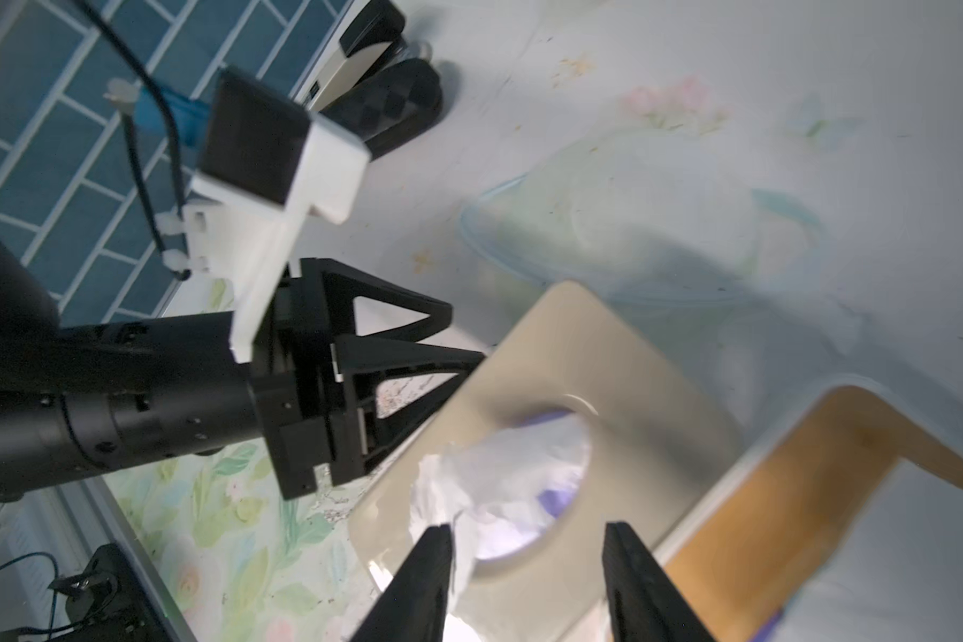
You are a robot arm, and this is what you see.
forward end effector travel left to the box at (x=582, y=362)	8 cm
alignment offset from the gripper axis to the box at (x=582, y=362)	right by 3 cm, up by 0 cm
